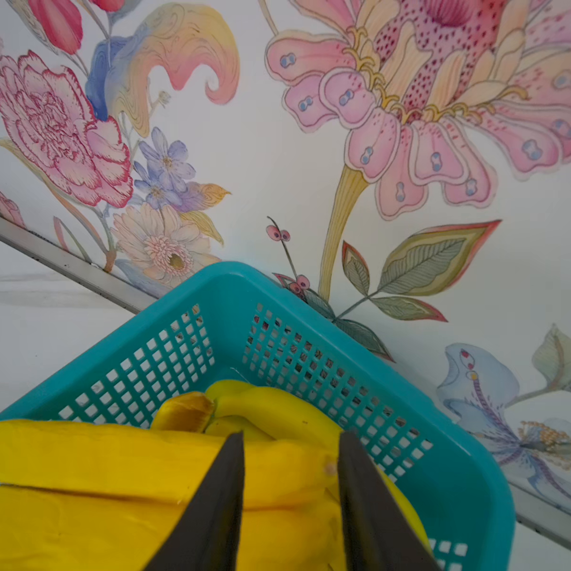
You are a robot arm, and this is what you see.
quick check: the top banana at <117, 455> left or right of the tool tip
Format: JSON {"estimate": "left"}
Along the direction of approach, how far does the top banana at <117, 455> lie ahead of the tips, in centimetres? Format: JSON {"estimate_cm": 4.1}
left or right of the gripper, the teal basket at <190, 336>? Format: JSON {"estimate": "left"}
